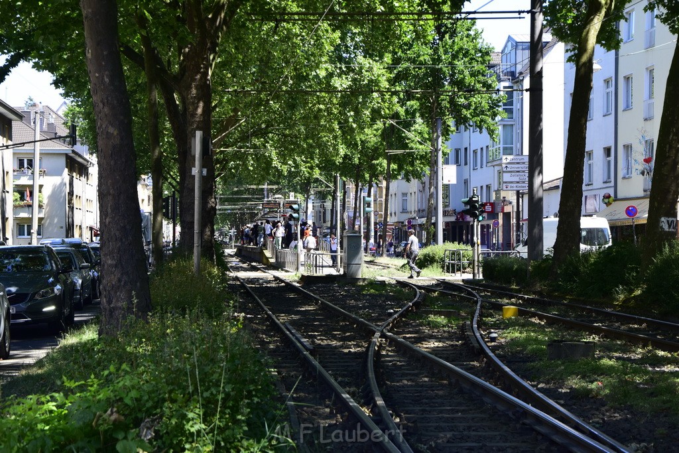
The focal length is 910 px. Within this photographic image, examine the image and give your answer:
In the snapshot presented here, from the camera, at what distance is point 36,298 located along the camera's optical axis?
15.8 metres

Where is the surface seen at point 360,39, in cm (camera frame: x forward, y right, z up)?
(3356, 77, 688)

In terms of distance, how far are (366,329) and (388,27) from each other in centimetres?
1508

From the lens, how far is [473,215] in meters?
35.5

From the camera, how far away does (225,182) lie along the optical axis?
2416 inches

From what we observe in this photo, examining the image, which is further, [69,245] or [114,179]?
[69,245]

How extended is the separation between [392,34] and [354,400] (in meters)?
21.5

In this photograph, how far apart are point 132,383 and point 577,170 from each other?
62.5 ft

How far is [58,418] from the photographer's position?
5.26 meters

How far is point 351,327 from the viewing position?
16.4 m

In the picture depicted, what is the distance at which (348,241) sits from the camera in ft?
104

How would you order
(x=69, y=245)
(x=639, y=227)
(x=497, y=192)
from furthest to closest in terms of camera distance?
(x=497, y=192) > (x=639, y=227) > (x=69, y=245)

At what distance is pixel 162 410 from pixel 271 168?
152 feet

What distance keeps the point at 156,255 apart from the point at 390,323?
14753 mm

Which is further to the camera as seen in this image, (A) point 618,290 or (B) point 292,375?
(A) point 618,290

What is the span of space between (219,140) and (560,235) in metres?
19.4

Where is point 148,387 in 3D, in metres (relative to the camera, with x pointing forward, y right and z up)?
(5.66, -1.19, -0.99)

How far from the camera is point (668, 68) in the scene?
138 ft

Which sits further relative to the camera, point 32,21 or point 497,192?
point 497,192

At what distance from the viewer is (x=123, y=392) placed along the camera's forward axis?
5.50m

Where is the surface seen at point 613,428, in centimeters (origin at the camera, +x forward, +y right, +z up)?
(755, 227, -167)

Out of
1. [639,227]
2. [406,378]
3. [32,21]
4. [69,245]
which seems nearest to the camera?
[406,378]

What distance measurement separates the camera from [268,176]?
52.8 metres
